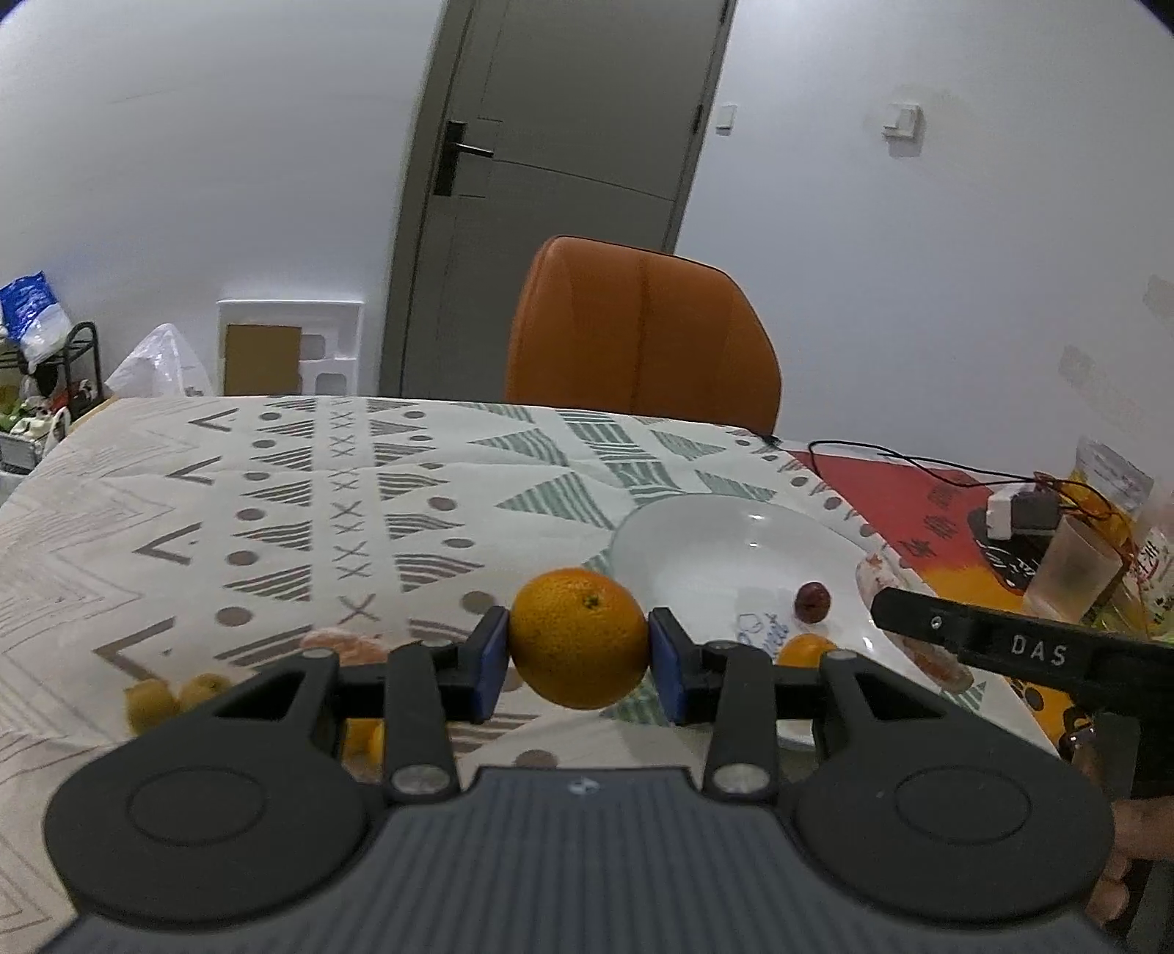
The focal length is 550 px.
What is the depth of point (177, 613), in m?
0.205
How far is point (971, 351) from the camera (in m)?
0.771
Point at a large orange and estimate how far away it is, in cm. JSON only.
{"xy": [577, 627], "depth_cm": 13.4}
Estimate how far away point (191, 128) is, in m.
0.993
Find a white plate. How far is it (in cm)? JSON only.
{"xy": [711, 558], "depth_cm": 34.2}
